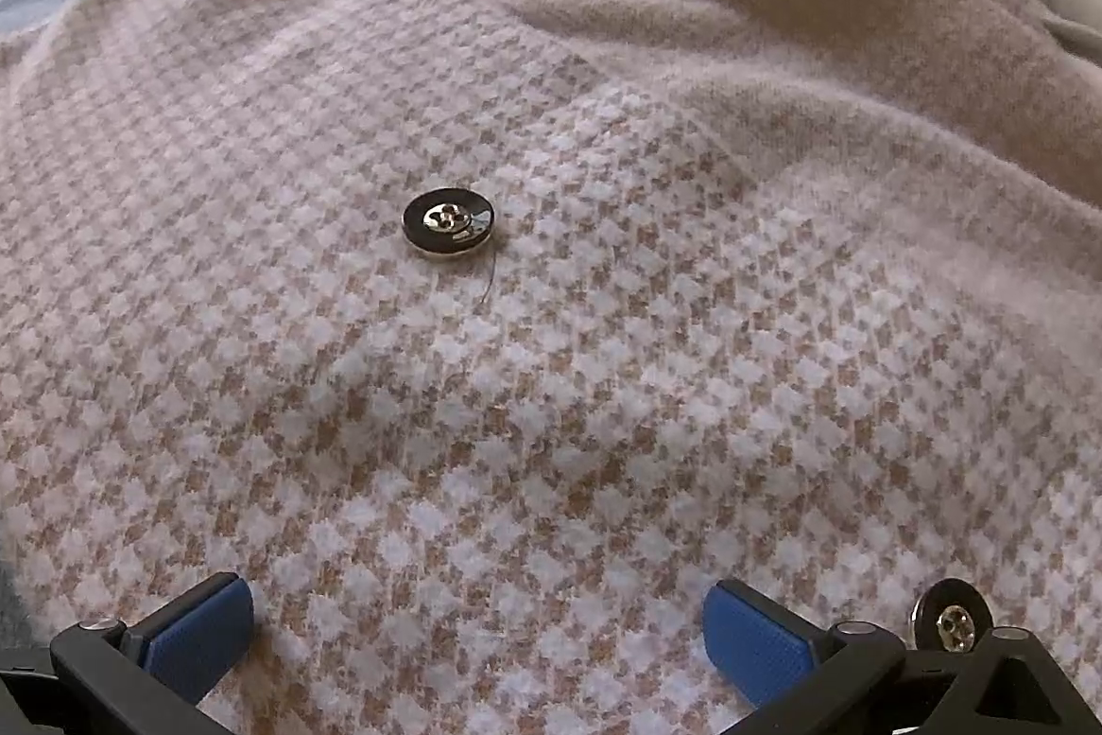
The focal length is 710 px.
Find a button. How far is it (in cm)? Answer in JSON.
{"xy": [448, 223], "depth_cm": 21.9}
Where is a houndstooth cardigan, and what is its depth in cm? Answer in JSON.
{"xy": [436, 361], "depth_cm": 19.5}
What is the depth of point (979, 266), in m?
0.210
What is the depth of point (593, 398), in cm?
18.8
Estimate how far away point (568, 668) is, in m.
0.157
